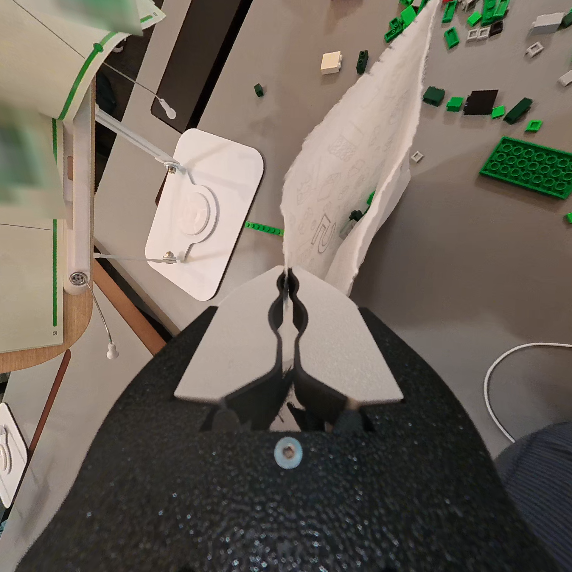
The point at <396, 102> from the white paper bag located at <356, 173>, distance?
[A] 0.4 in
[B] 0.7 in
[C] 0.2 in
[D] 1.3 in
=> D
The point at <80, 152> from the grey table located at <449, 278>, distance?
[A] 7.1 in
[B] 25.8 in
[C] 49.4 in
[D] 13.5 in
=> D
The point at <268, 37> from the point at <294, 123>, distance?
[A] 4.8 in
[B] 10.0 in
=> A
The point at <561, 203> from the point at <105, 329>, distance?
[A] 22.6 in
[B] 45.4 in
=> A
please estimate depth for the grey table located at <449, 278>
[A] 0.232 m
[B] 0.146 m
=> A
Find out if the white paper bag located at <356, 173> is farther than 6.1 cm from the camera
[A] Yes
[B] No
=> A
